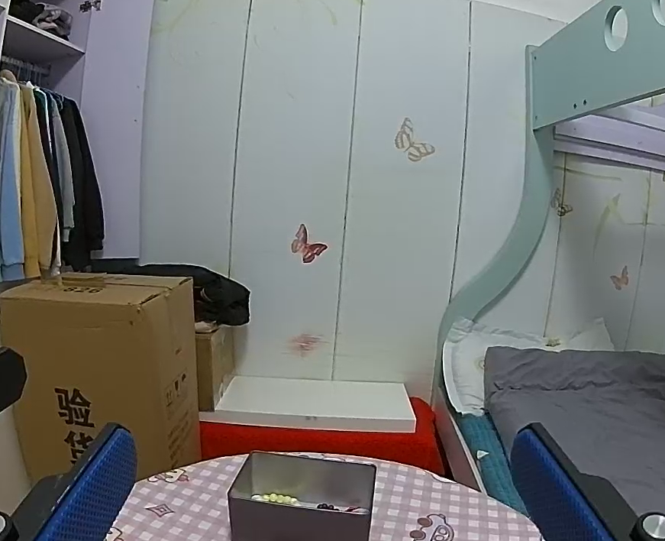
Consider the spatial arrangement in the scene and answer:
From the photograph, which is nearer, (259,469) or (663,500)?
(259,469)

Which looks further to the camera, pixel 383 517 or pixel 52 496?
pixel 383 517

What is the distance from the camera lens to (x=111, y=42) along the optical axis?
4.766 feet

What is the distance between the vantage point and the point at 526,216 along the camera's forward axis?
1.578 meters

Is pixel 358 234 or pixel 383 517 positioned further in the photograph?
pixel 358 234

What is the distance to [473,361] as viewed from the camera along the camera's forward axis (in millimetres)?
1520

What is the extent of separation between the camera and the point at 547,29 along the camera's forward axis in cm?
149.8

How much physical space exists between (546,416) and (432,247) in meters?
0.717

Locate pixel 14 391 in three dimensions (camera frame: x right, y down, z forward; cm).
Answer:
(-10.3, 3.8, 12.4)

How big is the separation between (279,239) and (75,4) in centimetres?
125.0

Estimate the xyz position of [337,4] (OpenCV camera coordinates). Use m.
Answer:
(0.021, -0.956, 1.509)

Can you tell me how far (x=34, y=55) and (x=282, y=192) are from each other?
41.87 inches

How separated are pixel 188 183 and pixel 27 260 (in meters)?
0.656

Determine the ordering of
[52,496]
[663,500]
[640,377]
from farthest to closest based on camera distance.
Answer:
[640,377], [663,500], [52,496]

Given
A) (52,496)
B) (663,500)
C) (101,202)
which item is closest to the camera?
(52,496)

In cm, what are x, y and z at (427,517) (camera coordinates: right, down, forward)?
(11.2, 28.4, 48.6)

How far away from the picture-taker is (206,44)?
1534 mm

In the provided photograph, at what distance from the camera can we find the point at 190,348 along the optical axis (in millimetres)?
1234

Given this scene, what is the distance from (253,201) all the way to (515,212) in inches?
36.79

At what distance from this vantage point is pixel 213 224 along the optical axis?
1.633 meters

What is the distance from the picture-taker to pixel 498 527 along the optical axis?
46.3 centimetres

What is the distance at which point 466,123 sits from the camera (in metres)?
1.562

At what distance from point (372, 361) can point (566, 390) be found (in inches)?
27.89
